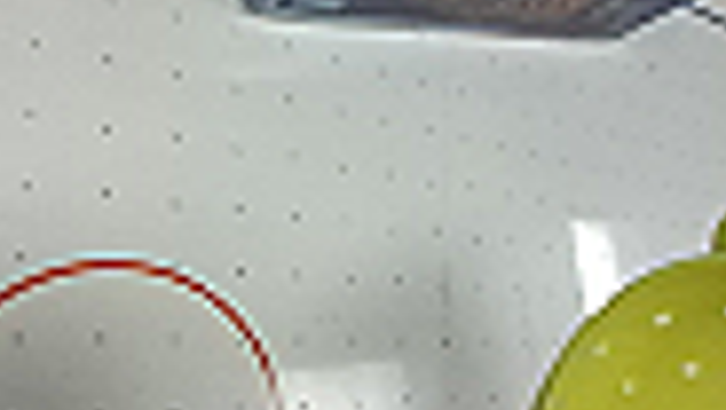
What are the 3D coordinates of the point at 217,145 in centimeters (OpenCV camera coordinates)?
(-5.8, -2.4, 28.7)

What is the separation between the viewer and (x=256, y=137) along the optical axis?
29.9 cm

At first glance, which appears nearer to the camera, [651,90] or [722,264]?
[722,264]

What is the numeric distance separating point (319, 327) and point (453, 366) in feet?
0.253

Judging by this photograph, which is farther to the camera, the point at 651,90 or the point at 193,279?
the point at 651,90

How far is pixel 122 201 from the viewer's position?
0.259 metres

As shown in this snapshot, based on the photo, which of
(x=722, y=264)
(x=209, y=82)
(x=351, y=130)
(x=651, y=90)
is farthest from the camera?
(x=651, y=90)

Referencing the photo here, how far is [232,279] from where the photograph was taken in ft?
0.903

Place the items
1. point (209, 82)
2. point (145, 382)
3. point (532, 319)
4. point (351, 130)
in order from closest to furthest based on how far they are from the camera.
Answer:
point (145, 382) → point (209, 82) → point (351, 130) → point (532, 319)

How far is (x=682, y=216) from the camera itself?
0.478 meters

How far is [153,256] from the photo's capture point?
0.260 meters

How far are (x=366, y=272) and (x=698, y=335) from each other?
15.9 centimetres

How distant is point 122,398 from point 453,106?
0.730 ft

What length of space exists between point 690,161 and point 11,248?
1.440ft

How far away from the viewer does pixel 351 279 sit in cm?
30.8

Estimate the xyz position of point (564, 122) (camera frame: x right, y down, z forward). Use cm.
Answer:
(12.2, -5.0, 43.1)

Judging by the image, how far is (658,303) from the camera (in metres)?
0.176

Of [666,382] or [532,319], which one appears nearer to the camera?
[666,382]

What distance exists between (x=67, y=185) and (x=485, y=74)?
0.237 metres

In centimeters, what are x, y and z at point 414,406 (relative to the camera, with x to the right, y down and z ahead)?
(2.3, 8.9, 31.4)

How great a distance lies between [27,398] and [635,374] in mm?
182

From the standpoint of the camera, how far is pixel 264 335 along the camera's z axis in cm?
27.7

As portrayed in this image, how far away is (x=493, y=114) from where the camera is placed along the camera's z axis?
397 millimetres
